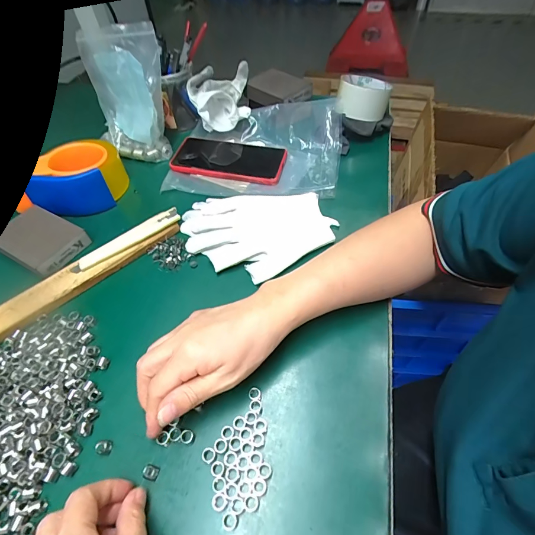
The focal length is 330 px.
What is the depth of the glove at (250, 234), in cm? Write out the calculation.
Opposite edges: (180, 231), (339, 225)
Real size: about 19.1 cm
Size in the image = sqrt((339 - 180)^2 + (231 - 225)^2) = 159 px
Depth = focal length * real size / size in the image = 330 * 19.1 / 159 = 39.6 cm
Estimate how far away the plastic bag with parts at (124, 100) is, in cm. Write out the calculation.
Opposite edges: (113, 24), (139, 160)
Real size: about 20.9 cm
Size in the image = sqrt((139 - 113)^2 + (160 - 24)^2) = 138 px
Depth = focal length * real size / size in the image = 330 * 20.9 / 138 = 50.0 cm
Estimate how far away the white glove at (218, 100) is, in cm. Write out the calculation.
Opposite edges: (210, 65), (210, 132)
Real size: about 11.0 cm
Size in the image = 132 - 65 = 67 px
Depth = focal length * real size / size in the image = 330 * 11.0 / 67 = 54.2 cm
